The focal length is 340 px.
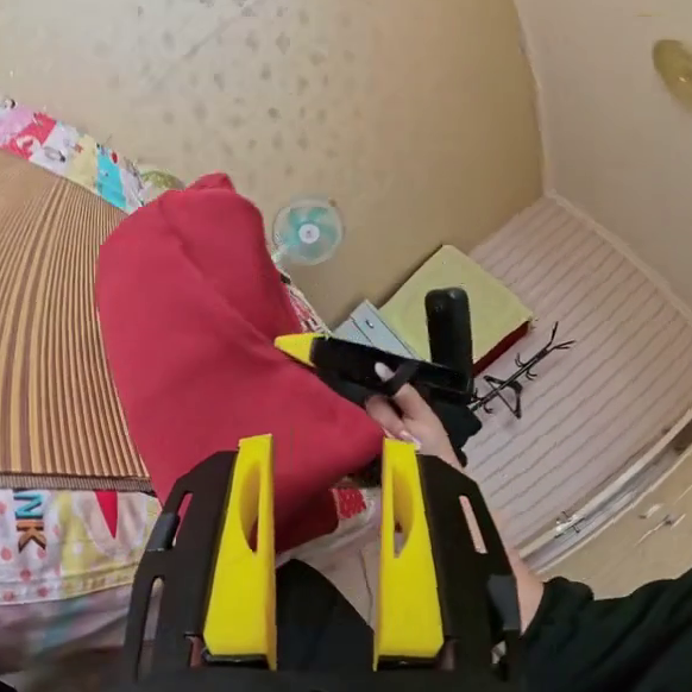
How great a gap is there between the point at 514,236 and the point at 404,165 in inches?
58.93

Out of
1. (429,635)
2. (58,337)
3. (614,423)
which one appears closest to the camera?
(429,635)

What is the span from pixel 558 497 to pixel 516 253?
7.758ft

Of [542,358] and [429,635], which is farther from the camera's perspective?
[542,358]

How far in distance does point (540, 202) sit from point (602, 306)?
1.397m

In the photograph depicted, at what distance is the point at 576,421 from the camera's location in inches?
96.99

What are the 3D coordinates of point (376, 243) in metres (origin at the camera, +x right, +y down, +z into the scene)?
(0.262, -0.905, 2.959)

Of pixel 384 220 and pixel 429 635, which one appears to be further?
pixel 384 220

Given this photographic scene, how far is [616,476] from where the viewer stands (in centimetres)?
213.0

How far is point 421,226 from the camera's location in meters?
3.053

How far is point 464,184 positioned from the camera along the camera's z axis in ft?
9.629

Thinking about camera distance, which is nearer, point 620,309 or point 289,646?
point 289,646

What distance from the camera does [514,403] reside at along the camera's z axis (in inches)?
109.50

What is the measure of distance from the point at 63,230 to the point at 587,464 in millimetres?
3379

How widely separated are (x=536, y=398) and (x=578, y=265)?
56.35 inches

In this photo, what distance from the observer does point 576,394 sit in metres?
2.543

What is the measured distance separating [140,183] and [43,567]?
1903mm

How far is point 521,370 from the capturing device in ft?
9.271

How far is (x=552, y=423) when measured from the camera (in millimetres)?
2560

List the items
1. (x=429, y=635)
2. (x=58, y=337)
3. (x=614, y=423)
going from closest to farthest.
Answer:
1. (x=429, y=635)
2. (x=58, y=337)
3. (x=614, y=423)

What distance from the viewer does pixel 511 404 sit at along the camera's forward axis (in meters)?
2.793

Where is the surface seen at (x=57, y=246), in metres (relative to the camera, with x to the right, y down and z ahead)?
(-0.617, -0.271, 0.585)

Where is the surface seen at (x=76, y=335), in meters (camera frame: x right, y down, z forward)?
(-0.433, -0.047, 0.454)
